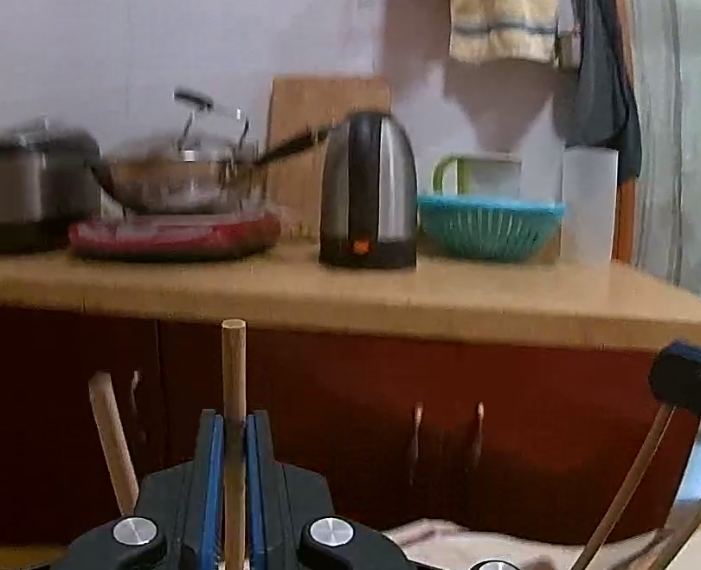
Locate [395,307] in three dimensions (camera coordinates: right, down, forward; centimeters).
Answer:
(4.9, 2.4, 58.1)

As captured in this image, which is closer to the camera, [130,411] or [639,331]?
[639,331]

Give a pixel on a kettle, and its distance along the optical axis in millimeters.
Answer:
(365, 195), 715 millimeters

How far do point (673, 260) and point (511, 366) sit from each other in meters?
1.067

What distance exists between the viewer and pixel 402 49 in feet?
3.508

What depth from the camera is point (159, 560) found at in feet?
0.225

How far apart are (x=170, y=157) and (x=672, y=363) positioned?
75.0cm

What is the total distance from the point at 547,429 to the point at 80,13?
135.2 cm

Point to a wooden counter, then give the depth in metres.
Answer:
[408,301], 0.590 metres

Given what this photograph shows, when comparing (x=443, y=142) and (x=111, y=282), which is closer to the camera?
(x=111, y=282)

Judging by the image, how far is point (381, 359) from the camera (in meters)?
0.600

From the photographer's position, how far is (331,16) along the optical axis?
106.9 centimetres

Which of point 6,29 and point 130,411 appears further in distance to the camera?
point 6,29

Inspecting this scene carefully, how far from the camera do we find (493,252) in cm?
87.8

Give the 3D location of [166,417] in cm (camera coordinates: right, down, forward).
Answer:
(-23.4, 17.3, 64.6)

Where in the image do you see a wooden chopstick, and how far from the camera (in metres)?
[232, 361], 0.110 metres

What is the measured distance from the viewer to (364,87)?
1.069 meters

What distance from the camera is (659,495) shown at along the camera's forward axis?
0.609 m

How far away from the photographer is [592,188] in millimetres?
882

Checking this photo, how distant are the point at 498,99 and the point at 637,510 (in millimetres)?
828
